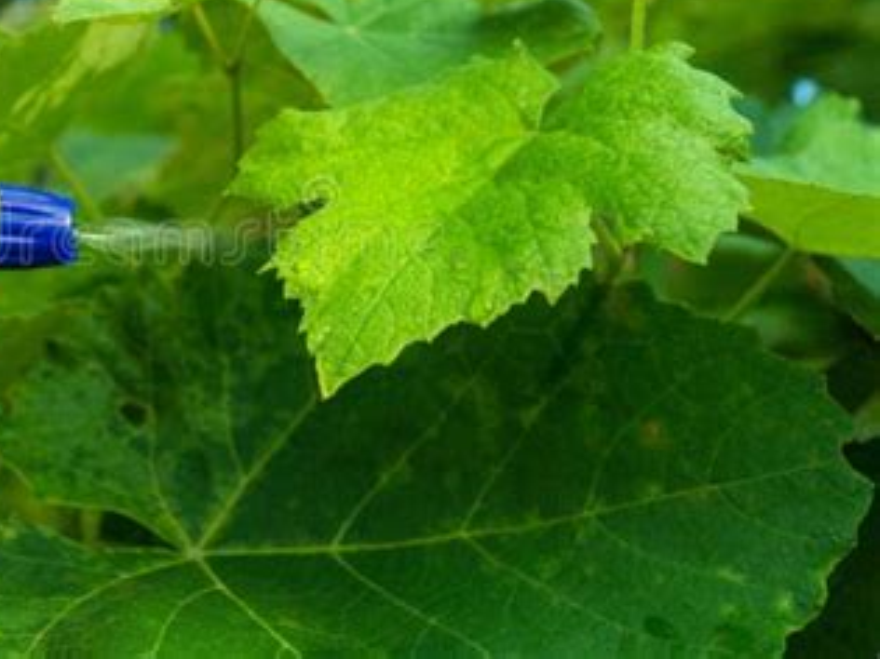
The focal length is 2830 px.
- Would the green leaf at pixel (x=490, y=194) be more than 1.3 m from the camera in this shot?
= nope
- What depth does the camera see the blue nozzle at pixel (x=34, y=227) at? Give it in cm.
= 55.2
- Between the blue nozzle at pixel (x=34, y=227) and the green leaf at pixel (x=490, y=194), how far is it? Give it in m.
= 0.090
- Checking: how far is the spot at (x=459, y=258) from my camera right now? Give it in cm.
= 54.5
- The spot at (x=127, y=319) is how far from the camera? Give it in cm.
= 66.2
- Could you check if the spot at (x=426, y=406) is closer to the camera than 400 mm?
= nope
